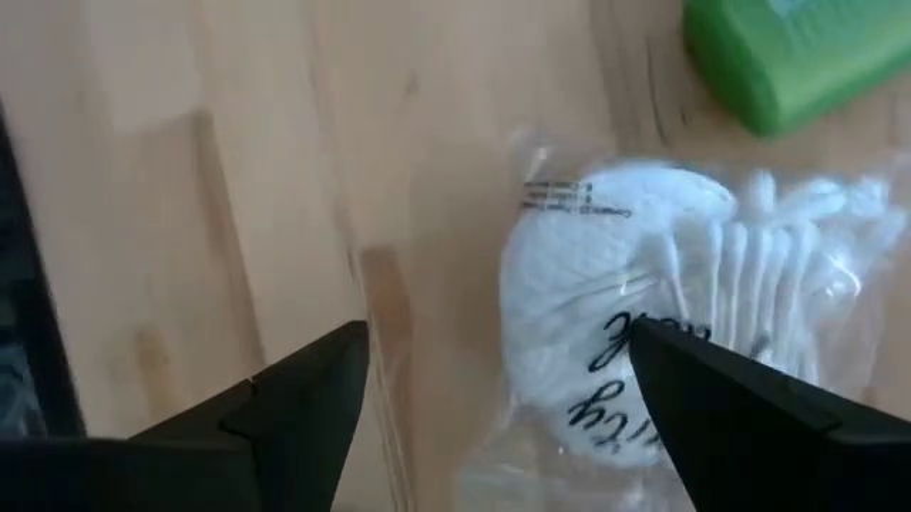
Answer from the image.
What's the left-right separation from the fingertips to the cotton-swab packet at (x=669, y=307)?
The TCP must translate sideways to align with the cotton-swab packet at (x=669, y=307), by 36 mm to the right.
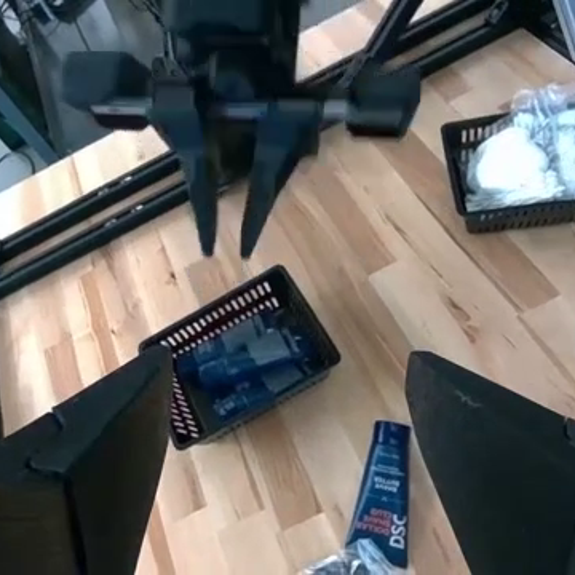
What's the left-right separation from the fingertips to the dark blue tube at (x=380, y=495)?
The TCP must translate sideways to align with the dark blue tube at (x=380, y=495), by 94 mm to the right.
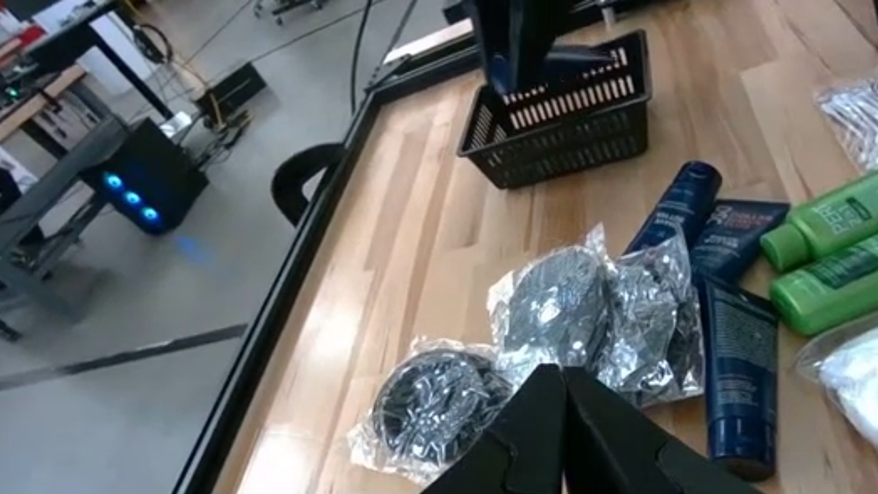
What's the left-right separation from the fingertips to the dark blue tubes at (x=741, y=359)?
The TCP must translate sideways to align with the dark blue tubes at (x=741, y=359), by 97 mm to the right.
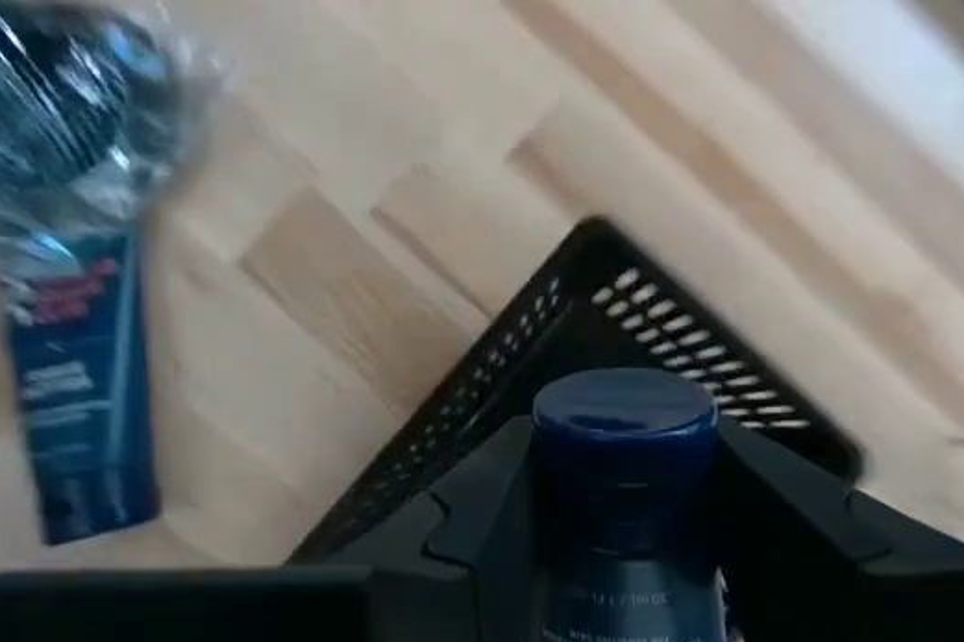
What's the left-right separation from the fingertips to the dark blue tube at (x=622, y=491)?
The TCP must translate sideways to align with the dark blue tube at (x=622, y=491), by 3 mm to the left.
